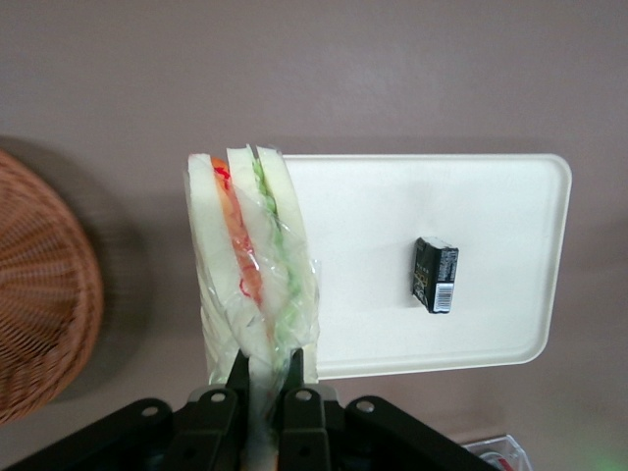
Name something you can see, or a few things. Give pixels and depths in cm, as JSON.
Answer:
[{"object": "wrapped sandwich", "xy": [253, 275], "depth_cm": 14.6}]

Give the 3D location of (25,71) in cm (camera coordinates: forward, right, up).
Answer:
(36.1, -27.7, 16.1)

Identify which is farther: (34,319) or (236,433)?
(34,319)

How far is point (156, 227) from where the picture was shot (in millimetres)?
409

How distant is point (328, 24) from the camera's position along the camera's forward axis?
0.39m

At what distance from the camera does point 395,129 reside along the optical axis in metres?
0.42

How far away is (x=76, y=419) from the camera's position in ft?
1.47

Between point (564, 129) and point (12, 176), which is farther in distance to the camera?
point (564, 129)

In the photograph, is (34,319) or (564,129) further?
(564,129)

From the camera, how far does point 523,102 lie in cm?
43.0

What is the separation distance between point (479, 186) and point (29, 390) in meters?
0.53

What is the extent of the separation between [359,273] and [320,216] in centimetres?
8.4

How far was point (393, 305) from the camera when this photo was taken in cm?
46.8

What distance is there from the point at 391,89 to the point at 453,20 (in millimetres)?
97

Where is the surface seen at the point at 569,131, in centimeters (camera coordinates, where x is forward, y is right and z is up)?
(44.5, 29.8, 12.8)

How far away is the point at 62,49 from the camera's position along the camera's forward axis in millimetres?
360

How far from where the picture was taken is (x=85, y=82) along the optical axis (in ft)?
1.21

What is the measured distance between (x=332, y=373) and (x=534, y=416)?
307 millimetres
